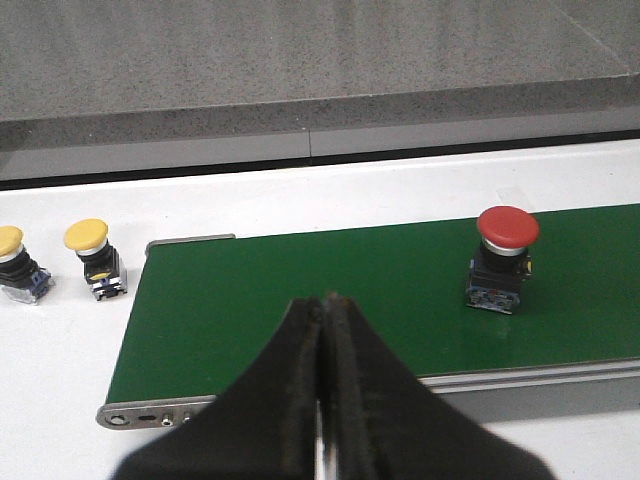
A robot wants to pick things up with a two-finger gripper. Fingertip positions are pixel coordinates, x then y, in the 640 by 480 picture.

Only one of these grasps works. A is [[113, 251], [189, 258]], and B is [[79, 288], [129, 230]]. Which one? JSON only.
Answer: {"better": "B", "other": "finger_hits_object"}

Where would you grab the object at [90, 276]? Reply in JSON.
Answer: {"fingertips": [[64, 270], [128, 242]]}

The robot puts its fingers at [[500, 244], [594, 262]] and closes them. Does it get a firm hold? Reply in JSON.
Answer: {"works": false, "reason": "finger_hits_object"}

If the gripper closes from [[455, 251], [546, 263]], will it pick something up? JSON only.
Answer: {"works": true}

